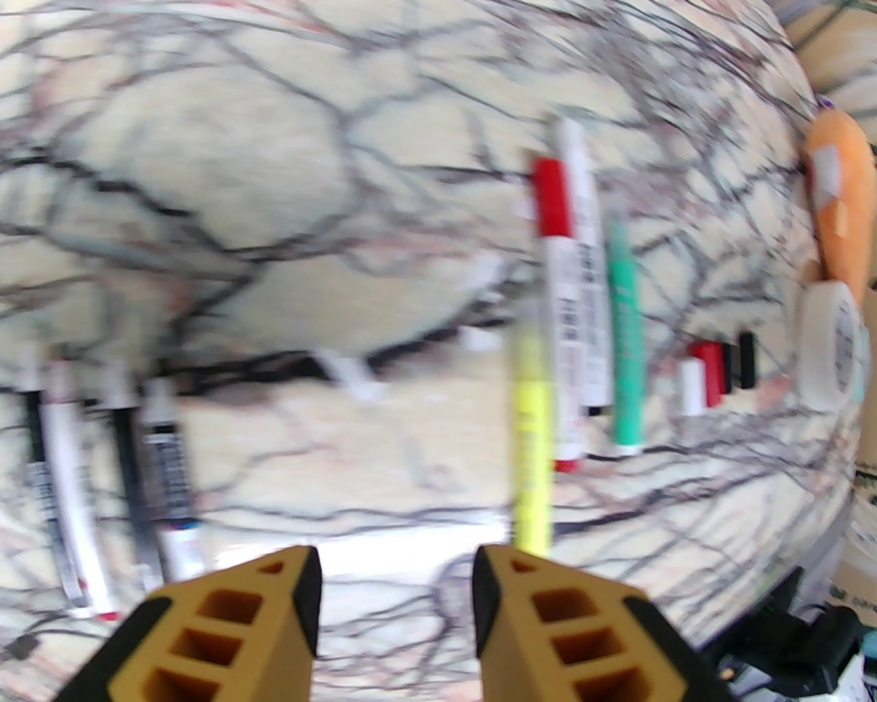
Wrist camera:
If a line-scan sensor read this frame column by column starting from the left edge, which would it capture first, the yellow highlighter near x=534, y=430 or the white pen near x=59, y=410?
the white pen

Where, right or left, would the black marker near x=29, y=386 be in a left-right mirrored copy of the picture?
right

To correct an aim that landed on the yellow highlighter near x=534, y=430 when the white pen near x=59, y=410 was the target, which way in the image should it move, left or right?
left

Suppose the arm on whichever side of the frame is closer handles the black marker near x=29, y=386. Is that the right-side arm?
no

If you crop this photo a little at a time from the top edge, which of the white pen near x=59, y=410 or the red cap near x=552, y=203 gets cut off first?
the red cap

